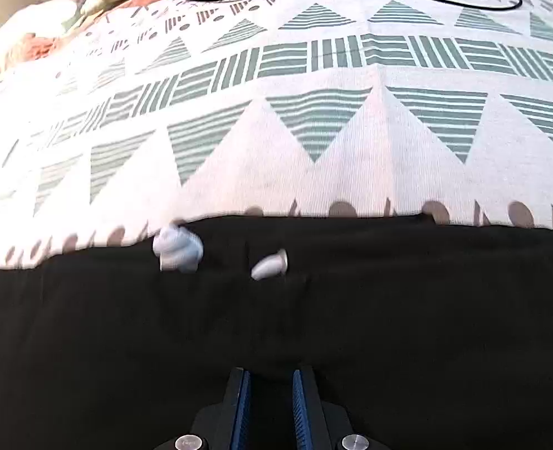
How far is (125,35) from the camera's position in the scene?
1.407ft

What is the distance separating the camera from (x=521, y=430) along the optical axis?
0.076m

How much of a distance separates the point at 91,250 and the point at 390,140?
6.62 inches

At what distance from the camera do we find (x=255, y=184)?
7.35 inches

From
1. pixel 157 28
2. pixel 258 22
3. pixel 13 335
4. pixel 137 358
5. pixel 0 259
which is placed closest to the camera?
pixel 137 358

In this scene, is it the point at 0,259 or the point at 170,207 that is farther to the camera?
the point at 0,259

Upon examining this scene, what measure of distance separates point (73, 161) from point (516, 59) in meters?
0.390

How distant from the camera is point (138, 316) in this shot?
0.413ft

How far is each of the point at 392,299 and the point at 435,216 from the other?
0.059m

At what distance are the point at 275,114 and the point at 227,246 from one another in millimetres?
115

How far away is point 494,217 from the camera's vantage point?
0.140 meters

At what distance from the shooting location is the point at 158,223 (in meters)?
0.192

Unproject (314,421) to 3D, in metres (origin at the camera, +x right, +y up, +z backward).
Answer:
(0.010, -0.049, -0.076)

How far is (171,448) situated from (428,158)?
17.2 cm

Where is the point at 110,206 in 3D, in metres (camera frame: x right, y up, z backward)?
(-0.113, 0.017, -0.216)

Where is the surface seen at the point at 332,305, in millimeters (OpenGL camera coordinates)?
(19, -28, -115)

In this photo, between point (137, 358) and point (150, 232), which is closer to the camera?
point (137, 358)

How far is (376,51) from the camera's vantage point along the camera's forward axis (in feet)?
0.766

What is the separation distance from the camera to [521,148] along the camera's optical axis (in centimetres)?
15.8

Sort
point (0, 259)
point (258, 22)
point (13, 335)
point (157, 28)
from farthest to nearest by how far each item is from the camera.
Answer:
1. point (157, 28)
2. point (258, 22)
3. point (0, 259)
4. point (13, 335)

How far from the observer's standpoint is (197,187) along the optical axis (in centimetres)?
19.9

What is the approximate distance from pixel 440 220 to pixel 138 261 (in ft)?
0.452

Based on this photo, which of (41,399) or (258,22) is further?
(258,22)
